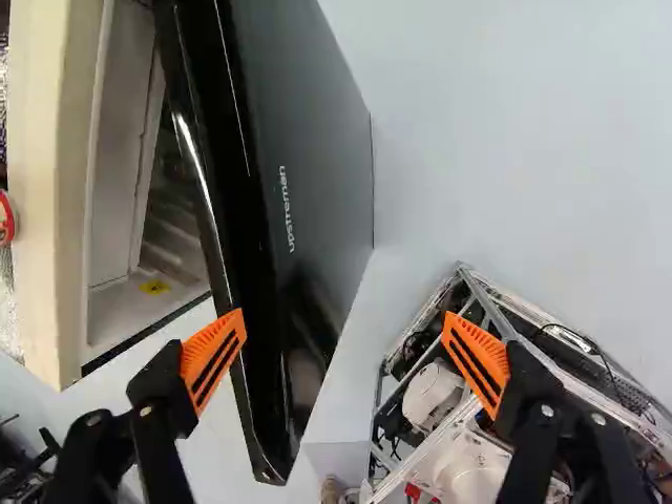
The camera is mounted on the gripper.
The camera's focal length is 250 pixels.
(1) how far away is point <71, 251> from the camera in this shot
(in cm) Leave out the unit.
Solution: 20.2
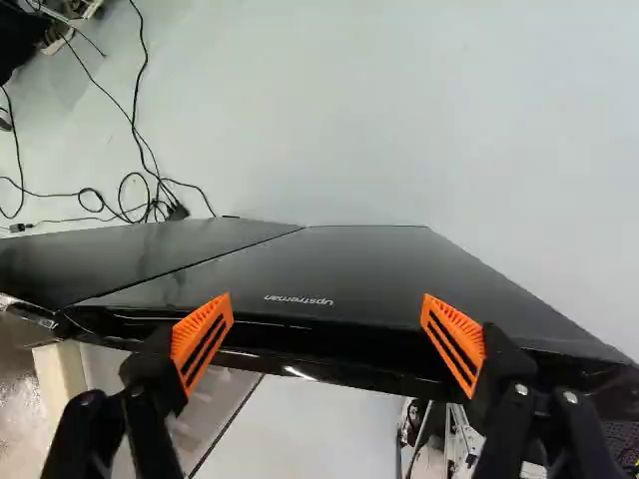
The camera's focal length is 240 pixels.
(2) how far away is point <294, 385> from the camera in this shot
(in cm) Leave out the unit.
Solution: 110.5
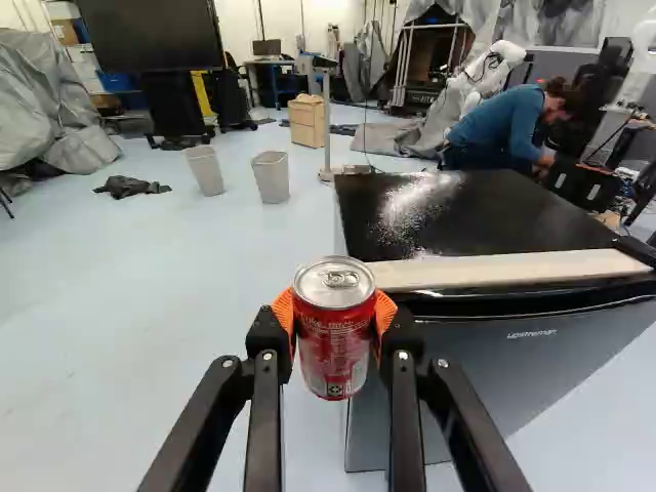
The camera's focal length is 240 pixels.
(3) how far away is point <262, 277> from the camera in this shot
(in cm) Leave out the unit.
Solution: 143.0
